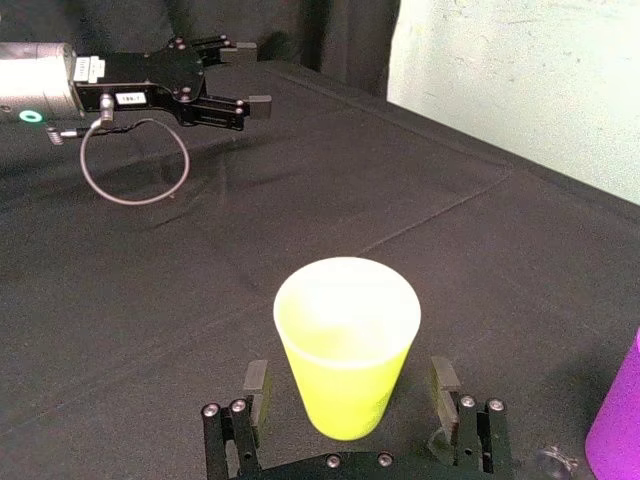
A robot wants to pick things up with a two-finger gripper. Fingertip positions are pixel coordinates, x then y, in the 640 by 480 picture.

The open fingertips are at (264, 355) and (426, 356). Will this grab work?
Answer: Yes

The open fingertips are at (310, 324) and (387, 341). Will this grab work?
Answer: No

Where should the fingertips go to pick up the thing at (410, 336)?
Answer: [[259, 352], [432, 357]]

